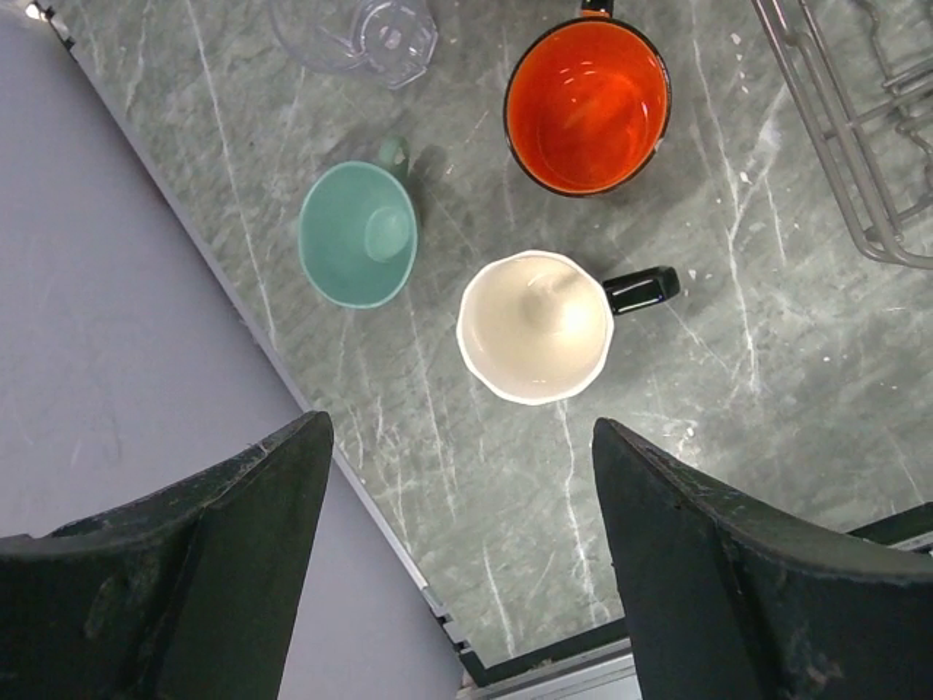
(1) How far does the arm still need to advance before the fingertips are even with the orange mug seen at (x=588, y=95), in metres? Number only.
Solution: 0.283
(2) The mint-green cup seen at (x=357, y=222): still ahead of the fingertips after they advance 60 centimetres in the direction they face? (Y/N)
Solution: N
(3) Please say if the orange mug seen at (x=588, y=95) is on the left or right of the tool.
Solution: right
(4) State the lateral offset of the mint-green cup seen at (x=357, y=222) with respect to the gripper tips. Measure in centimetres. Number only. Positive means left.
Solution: 8.4
